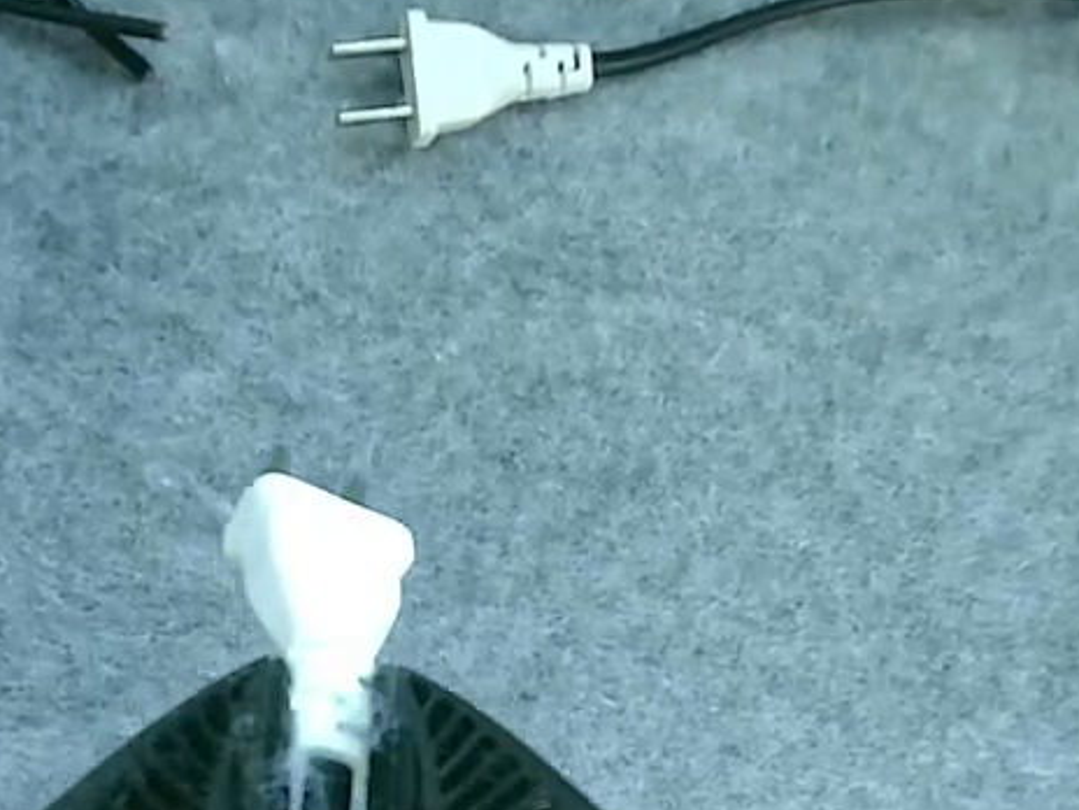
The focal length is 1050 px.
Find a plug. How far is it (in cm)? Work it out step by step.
Position in the image: (466, 73)
Endpoints: (442, 21), (477, 122)
Size in pixels = √((477 - 442)² + (122 - 21)²) = 107 px
Physical size ≈ 1.9 cm
Depth = focal length · physical size / size in pixels = 1050 · 1.9 / 107 = 18.6 cm
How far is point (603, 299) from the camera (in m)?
0.221
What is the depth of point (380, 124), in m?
0.211
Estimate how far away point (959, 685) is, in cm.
24.5
